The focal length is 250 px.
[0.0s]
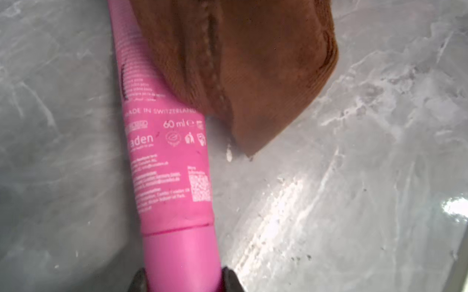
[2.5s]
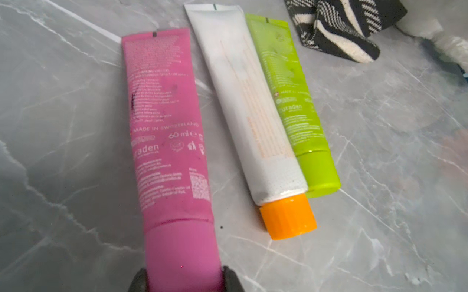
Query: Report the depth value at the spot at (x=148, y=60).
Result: About 135 millimeters.
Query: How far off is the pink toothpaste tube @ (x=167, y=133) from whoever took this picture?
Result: About 114 millimeters.
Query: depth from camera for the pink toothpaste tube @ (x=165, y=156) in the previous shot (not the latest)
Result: About 97 millimeters.
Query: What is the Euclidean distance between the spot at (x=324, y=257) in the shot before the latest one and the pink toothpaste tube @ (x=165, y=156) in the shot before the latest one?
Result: About 93 millimeters.
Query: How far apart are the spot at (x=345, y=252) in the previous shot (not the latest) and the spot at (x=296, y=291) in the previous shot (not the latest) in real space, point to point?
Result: About 32 millimeters.
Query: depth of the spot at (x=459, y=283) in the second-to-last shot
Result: About 153 millimeters.
